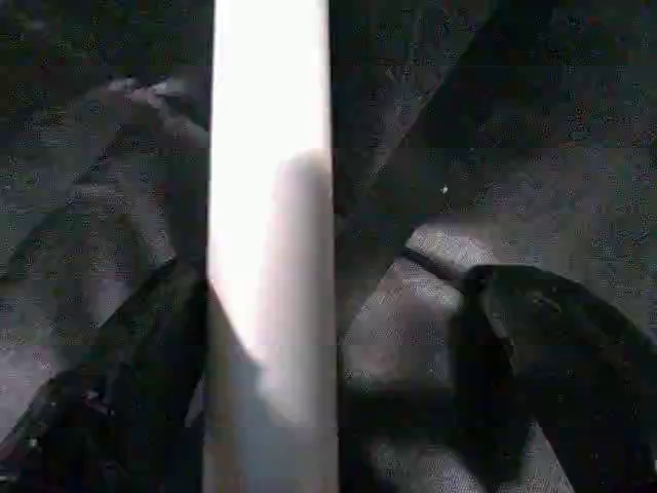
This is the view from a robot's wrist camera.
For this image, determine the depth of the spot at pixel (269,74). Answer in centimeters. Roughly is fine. Its depth is about 9 cm.
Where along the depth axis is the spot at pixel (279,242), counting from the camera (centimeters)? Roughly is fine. Depth: 9 cm.
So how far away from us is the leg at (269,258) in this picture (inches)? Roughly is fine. It's about 3 in away.
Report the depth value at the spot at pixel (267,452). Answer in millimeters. 81 mm from the camera.
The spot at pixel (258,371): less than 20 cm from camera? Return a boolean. true
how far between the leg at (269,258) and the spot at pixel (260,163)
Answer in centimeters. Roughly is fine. About 2 cm apart.
